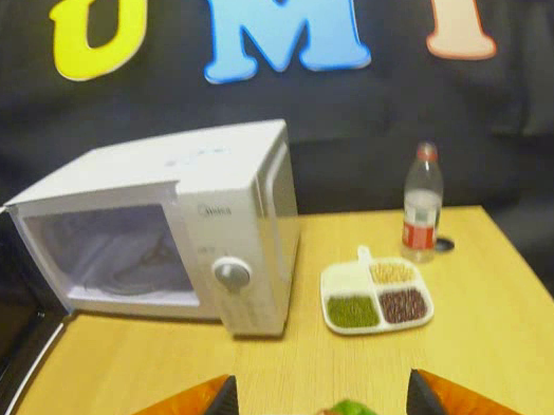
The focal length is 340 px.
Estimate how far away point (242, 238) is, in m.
0.346
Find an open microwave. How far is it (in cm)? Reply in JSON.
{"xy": [168, 220], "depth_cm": 34.9}
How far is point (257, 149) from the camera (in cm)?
42.9
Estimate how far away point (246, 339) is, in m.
0.443
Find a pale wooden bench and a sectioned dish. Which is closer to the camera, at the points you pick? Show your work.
Pale wooden bench: at (485, 325), depth ≈ 41.5 cm
Sectioned dish: at (376, 297), depth ≈ 48.0 cm
Depths: 41.5 < 48.0
Answer: pale wooden bench
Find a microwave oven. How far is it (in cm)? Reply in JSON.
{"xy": [232, 199], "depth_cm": 32.1}
